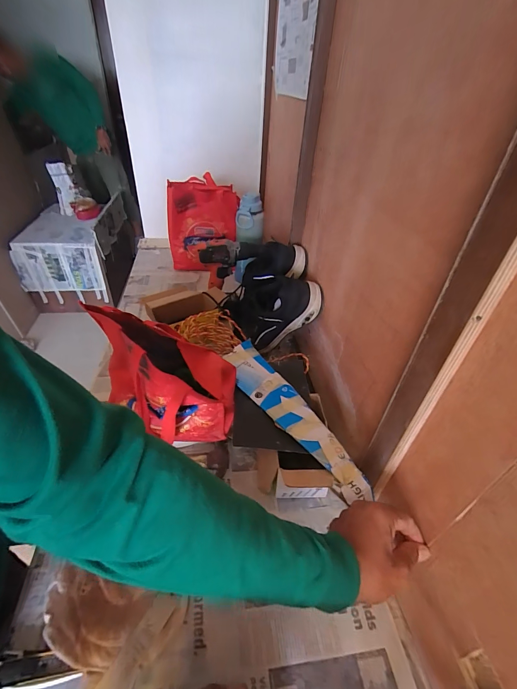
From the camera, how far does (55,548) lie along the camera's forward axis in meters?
0.24

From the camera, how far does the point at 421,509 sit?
15.47 inches

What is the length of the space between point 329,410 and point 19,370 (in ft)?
1.81

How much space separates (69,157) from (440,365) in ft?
8.79

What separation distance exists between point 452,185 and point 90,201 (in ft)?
7.34

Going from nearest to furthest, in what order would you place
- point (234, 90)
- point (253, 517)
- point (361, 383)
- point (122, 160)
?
point (253, 517), point (361, 383), point (234, 90), point (122, 160)

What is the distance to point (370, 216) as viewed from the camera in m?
0.48

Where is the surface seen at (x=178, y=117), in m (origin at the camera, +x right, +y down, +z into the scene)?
(-0.317, -0.903, 1.283)

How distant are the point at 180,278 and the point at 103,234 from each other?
3.526 feet

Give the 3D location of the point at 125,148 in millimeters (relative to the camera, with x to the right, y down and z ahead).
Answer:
(-932, -1372, 2256)

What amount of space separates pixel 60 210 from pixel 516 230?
95.93 inches

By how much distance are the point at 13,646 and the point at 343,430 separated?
544mm

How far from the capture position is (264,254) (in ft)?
2.70

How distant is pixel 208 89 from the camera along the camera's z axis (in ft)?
3.69

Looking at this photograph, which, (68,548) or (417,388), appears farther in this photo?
(417,388)

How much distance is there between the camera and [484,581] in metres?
0.30

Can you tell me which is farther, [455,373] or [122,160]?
[122,160]

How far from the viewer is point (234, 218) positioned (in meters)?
1.03

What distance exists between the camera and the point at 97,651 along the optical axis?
1.237ft

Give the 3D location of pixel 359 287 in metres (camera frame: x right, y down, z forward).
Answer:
(0.161, -0.090, 0.513)

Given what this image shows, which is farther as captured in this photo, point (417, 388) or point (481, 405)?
point (417, 388)

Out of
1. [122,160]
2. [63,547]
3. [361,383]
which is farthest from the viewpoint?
[122,160]

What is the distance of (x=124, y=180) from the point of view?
2.37 meters
